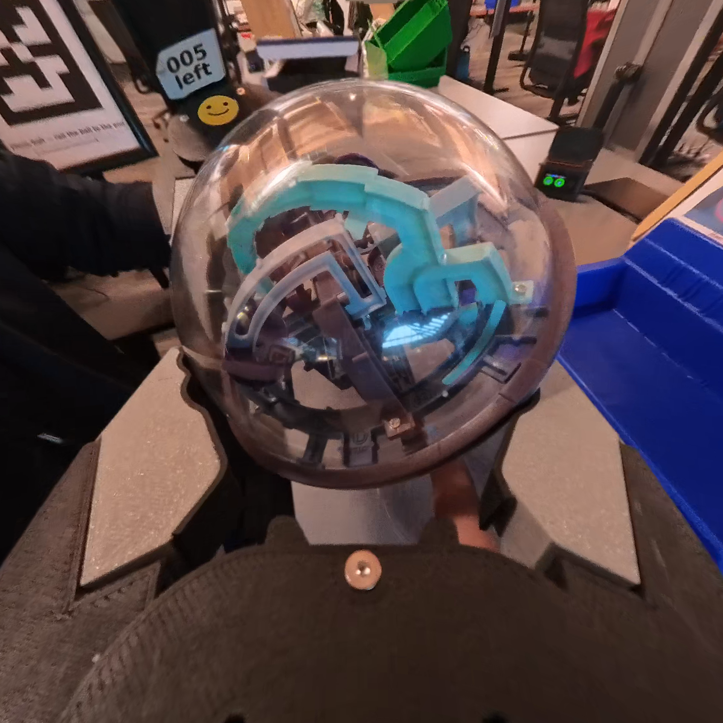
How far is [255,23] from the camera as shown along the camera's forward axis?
1462 mm

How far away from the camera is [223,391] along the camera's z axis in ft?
0.331

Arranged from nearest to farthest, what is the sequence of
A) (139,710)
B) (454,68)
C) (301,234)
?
(139,710), (301,234), (454,68)

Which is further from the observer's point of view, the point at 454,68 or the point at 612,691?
the point at 454,68

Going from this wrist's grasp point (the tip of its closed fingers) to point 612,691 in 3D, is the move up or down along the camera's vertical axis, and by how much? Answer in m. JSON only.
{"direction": "down", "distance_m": 0.056}

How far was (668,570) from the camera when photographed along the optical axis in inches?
2.11

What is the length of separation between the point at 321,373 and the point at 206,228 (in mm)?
61

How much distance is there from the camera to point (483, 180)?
0.303 ft

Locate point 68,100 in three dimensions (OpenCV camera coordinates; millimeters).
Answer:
(-533, -475, 552)

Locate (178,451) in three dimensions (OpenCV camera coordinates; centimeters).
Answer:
(-4.5, 2.2, 7.5)

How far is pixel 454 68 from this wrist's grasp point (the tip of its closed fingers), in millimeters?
2770

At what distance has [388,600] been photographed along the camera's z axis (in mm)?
46

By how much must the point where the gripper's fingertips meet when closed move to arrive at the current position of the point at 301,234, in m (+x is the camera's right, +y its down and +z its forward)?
(-0.017, -0.024, -0.063)

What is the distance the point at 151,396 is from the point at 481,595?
0.097m

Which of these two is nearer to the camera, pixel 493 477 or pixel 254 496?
pixel 493 477

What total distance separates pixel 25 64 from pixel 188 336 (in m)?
0.815

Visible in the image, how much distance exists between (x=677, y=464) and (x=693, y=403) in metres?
0.076

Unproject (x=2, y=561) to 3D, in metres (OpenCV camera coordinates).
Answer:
(-0.256, 0.143, 0.216)

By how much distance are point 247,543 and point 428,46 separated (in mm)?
1404

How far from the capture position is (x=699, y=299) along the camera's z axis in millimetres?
287

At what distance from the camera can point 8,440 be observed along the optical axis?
238mm

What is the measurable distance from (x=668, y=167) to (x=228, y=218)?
135.92 inches

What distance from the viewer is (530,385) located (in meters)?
0.089

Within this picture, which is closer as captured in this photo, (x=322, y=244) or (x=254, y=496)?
(x=322, y=244)

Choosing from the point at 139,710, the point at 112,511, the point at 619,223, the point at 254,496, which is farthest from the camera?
the point at 619,223

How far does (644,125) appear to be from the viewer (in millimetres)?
668

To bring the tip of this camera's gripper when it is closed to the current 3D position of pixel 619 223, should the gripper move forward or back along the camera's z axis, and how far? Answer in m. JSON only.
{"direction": "forward", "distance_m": 0.332}
